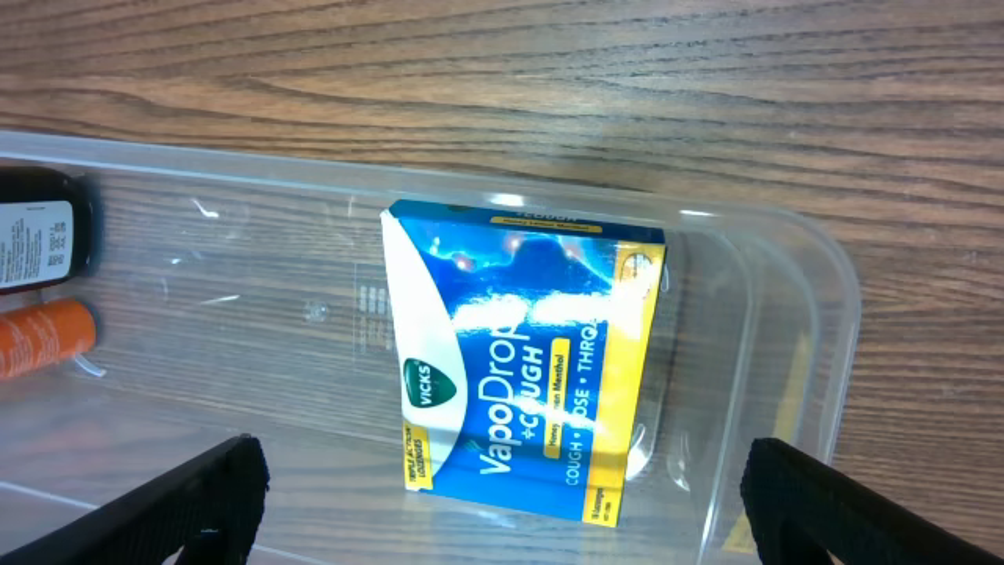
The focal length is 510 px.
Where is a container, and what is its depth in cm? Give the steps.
Pixel: (236, 291)
Endpoints: (100, 346), (847, 383)
Size in pixels = √((847 - 100)² + (383 - 346)²) = 748 px
Actual size ≈ 32.9 cm
Distance = focal length · actual size / size in pixels = 510 · 32.9 / 748 = 22.4 cm
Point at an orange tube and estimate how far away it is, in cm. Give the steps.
Pixel: (47, 330)
Endpoints: (36, 306), (50, 363)
Size in pixels = √((50 - 36)² + (363 - 306)²) = 59 px
Actual size ≈ 2.6 cm
Distance = focal length · actual size / size in pixels = 510 · 2.6 / 59 = 22.5 cm
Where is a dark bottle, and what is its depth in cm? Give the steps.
Pixel: (47, 214)
Endpoints: (46, 168), (46, 284)
Size in pixels = 284 - 168 = 116 px
Actual size ≈ 4.9 cm
Distance = focal length · actual size / size in pixels = 510 · 4.9 / 116 = 21.5 cm
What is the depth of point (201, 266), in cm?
22.7
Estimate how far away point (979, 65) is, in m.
0.157
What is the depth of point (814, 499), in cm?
7.3
